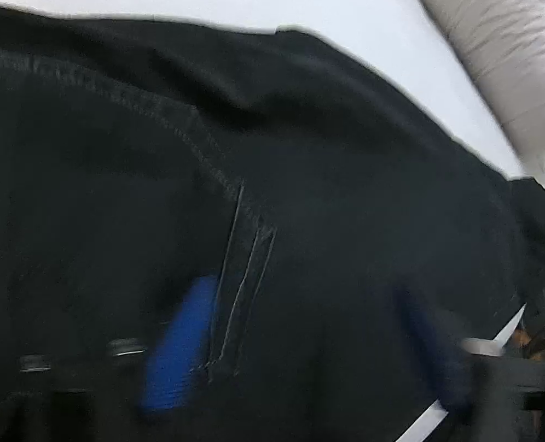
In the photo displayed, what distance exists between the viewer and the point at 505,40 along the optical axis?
55.8 centimetres

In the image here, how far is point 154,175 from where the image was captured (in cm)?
16.5

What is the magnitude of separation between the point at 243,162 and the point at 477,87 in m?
0.77

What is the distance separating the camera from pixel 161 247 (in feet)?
0.51

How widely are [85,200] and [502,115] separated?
0.86 meters

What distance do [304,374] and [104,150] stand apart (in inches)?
6.31

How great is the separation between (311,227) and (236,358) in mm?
95

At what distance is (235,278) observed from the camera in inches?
7.01

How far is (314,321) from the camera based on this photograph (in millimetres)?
192

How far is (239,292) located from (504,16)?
32.55 inches

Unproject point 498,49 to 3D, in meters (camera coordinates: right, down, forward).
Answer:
(0.518, -0.397, 0.582)

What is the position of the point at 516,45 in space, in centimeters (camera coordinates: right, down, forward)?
(54.9, -39.8, 54.2)

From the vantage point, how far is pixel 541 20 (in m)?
0.49

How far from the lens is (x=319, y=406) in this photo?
17.3 cm

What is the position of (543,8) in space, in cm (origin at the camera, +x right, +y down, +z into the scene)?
(62.4, -49.6, 47.9)

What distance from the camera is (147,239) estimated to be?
15.3 centimetres

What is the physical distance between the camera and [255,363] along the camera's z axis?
0.17m

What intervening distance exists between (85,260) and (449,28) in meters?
0.91
